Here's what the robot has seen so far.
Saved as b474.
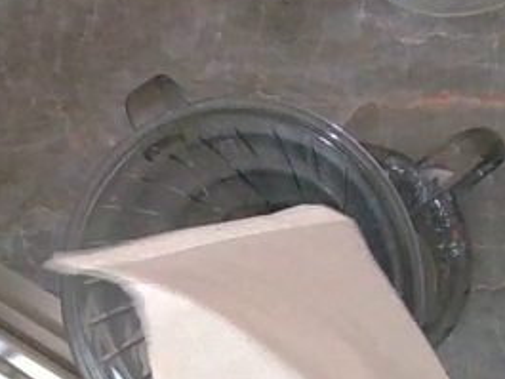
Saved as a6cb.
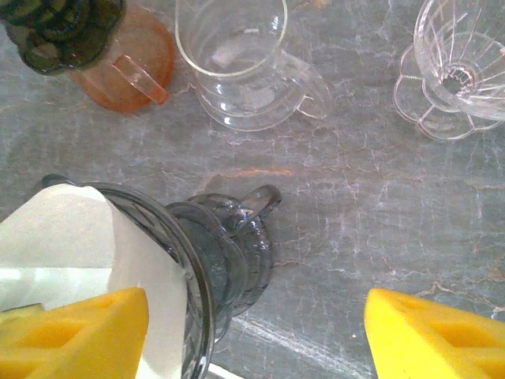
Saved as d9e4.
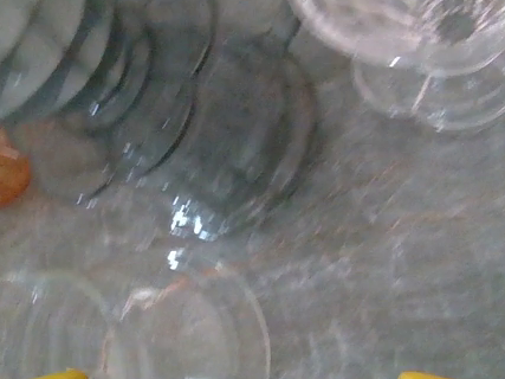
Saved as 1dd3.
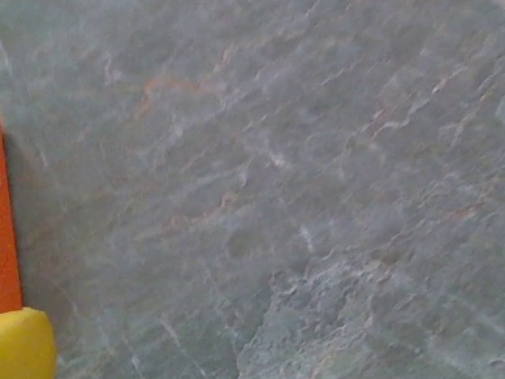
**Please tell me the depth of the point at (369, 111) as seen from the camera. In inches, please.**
The camera is 9.6 in from the point at (369, 111).

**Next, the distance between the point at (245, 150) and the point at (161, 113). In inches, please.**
Straight line: 1.9 in.

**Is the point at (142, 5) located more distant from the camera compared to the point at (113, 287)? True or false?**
True

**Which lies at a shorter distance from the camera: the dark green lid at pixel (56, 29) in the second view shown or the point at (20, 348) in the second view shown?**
The point at (20, 348) in the second view shown is in front.

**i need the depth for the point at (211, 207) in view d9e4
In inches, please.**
Roughly 8.5 in.

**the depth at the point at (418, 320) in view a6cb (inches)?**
Its depth is about 2.8 in.

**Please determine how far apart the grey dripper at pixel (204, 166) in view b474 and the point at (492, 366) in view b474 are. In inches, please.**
About 7.4 in.

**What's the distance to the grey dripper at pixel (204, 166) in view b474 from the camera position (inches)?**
Depth: 9.1 in.

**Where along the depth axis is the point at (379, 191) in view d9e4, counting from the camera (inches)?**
About 8.5 in from the camera.

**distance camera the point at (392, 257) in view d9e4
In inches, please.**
Estimated at 8.2 in.

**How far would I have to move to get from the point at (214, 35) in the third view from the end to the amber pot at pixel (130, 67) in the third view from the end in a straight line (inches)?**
Close to 4.1 in.

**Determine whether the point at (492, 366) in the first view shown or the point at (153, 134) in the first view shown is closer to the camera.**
The point at (153, 134) in the first view shown is nearer the lens.

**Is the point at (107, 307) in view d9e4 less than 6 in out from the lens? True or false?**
False

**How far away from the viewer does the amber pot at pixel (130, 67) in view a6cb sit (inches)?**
About 9.6 in.

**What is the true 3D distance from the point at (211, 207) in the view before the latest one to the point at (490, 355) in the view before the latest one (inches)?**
Roughly 5.2 in in a straight line.

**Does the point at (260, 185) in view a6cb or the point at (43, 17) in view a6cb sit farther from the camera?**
The farther one is the point at (260, 185) in view a6cb.

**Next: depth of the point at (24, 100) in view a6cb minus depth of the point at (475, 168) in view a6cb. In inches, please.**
3.5 in farther.

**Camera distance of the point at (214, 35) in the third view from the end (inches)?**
12.2 in or so.

